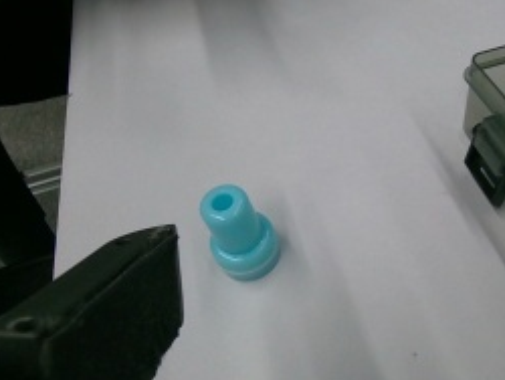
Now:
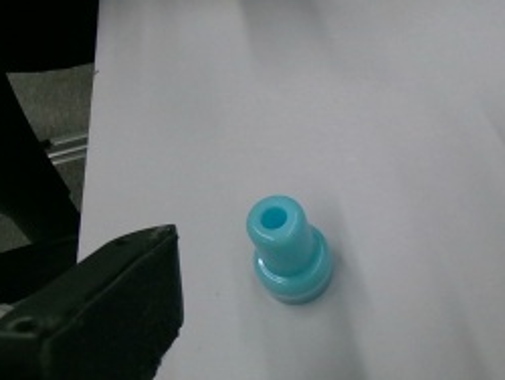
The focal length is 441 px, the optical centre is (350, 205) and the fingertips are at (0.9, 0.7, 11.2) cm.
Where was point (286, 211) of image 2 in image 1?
[233, 196]
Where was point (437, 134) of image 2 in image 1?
[370, 135]
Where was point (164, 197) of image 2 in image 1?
[136, 202]
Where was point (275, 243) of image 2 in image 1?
[225, 223]
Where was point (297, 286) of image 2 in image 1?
[247, 262]
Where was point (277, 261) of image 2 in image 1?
[228, 240]
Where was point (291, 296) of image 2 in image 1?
[242, 272]
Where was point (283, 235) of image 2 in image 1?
[231, 215]
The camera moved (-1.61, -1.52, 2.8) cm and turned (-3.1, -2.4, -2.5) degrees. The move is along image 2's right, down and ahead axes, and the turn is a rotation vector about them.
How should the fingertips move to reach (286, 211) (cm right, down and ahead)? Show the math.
In image 1: (233, 196)
Lens distortion: small
Corrected for the turn = (233, 196) rotated by (3.1, 2.4, 2.5) degrees = (253, 168)
Disparity in y = 168 - 211 = -43 px
Pixels from centre = 168 - 205 = -37 px
Depth = (focal length × move down - pixels from centre × move ahead) / disparity = (441 × (-1.52) - (-37) × 2.8) / (-43) = (-670.32 - (-103.6)) / (-43) = -566.72 / (-43) = 13.2 cm
Right of the camera = (x - centre x) × depth / focal length = (286 - 350) × 13.2 / 441 = -1.9 cm
Down from the camera = (y - centre y) × depth / focal length = (211 - 205) × 13.2 / 441 = 0.2 cm
From the fingertips = (right, down, depth) - fingertips = (-1.9, 0.2, 13.2) - (0.9, 0.7, 11.2) = (-2.8, -0.5, 2.0) cm
Between the fingers? no
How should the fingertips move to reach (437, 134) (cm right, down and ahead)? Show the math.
In image 1: (370, 135)
Lens distortion: small
Corrected for the turn = (370, 135) rotated by (3.1, 2.4, 2.5) degrees = (392, 111)
Disparity in x = 392 - 437 = -45 px
Pixels from centre = 392 - 350 = 42 px
Depth = (focal length × move right - pixels from centre × move ahead) / disparity = (441 × (-1.61) - 42 × 2.8) / (-45) = (-710.01 - 117.6) / (-45) = -827.61 / (-45) = 18.4 cm
Right of the camera = (x - centre x) × depth / focal length = (437 - 350) × 18.4 / 441 = 3.6 cm
Down from the camera = (y - centre y) × depth / focal length = (134 - 205) × 18.4 / 441 = -3.0 cm
From the fingertips = (right, down, depth) - fingertips = (3.6, -3.0, 18.4) - (0.9, 0.7, 11.2) = (2.7, -3.7, 7.2) cm
Between the fingers? no
